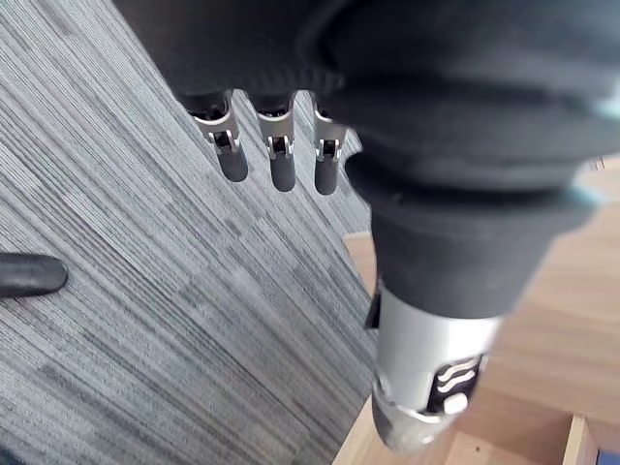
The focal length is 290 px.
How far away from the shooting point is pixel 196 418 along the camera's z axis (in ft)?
1.86

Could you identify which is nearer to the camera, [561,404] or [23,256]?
[23,256]

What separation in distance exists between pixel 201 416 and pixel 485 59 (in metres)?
0.70

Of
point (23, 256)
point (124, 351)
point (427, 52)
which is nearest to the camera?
point (427, 52)

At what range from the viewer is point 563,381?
52.4cm

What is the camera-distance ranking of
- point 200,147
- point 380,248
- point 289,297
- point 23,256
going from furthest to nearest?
point 289,297
point 200,147
point 23,256
point 380,248

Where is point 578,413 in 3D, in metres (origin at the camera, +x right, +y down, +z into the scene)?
(0.480, 0.319, 0.536)

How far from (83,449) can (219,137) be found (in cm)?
60.0

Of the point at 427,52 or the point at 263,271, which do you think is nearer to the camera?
the point at 427,52

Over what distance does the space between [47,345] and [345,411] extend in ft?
2.20

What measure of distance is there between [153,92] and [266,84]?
63.5cm

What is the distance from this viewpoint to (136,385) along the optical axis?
20.13 inches

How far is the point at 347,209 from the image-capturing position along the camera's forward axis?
850 mm

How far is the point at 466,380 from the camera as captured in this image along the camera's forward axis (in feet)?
0.21

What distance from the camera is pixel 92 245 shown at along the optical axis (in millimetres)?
489

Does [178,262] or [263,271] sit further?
[263,271]

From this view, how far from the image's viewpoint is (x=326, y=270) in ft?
2.60

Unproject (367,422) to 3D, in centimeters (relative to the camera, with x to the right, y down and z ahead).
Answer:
(13.1, 48.9, 78.9)

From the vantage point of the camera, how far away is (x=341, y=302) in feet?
2.67

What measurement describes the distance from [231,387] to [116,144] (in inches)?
20.30

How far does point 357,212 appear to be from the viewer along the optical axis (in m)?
0.88

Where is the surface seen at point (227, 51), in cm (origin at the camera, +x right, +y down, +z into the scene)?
(-1.8, -3.7, 5.8)

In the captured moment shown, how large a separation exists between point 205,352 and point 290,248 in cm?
29.1
